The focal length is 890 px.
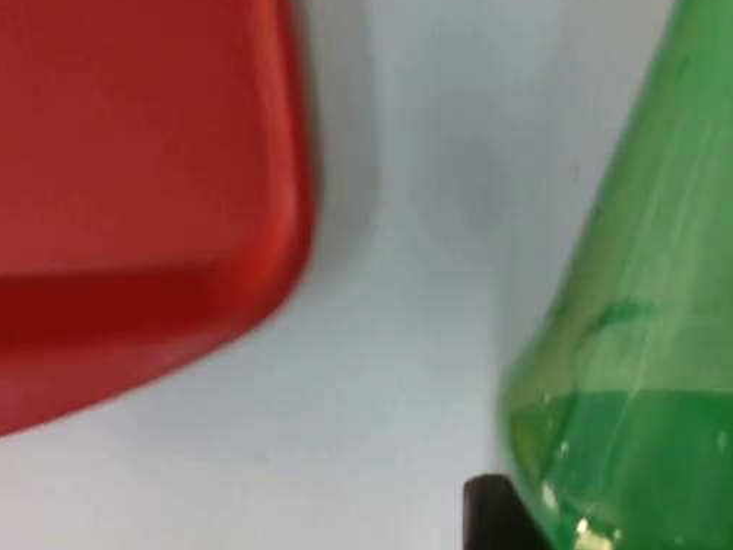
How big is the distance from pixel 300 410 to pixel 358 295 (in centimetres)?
3.0

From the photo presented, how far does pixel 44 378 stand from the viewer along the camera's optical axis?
18.1 centimetres

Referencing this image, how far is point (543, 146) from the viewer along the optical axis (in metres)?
0.173

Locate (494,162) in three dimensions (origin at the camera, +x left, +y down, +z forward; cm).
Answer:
(-2.5, -2.2, 17.6)

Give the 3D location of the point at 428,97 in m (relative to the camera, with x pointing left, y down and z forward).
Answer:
(-0.012, -0.035, 0.175)

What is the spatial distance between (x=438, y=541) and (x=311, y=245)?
0.236ft

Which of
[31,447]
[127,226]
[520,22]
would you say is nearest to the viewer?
[520,22]

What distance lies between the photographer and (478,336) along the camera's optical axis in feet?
0.606

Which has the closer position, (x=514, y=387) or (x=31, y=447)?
(x=514, y=387)

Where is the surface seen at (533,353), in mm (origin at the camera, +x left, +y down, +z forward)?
(-34, 16, 181)

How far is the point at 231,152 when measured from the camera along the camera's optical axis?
0.181 metres

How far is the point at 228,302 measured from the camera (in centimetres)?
18.0

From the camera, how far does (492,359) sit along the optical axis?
0.185 metres

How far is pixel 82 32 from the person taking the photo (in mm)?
182

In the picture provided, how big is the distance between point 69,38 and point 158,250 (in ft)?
0.150

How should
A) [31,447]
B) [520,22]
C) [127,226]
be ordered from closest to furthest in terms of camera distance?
[520,22] < [127,226] < [31,447]

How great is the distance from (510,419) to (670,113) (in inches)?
2.63

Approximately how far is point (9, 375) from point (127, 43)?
0.071 metres

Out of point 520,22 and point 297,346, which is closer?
point 520,22

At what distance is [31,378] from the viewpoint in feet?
0.596

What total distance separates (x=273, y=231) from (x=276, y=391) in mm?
40

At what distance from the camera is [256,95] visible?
17.6 cm

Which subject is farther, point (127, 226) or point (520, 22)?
point (127, 226)
